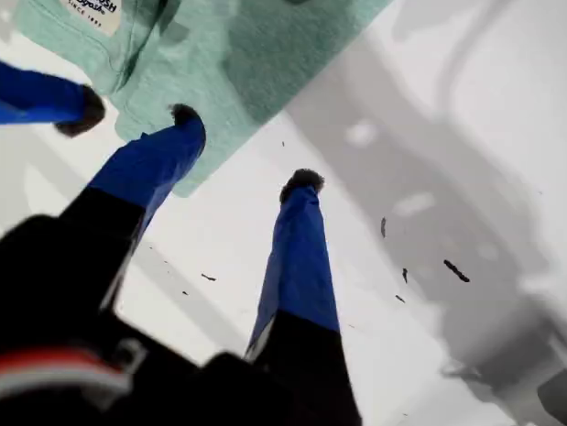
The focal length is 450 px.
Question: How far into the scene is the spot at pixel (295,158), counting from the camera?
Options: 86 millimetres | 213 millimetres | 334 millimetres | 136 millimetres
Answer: 213 millimetres

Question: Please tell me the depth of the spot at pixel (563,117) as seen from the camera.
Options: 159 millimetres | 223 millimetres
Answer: 159 millimetres

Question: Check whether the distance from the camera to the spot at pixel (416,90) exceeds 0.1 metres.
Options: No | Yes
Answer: Yes

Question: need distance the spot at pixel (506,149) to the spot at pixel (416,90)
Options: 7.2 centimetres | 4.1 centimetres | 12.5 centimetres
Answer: 4.1 centimetres

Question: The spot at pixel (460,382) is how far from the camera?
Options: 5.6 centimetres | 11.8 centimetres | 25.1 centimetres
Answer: 25.1 centimetres

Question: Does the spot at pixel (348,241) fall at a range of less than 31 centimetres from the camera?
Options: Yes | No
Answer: Yes

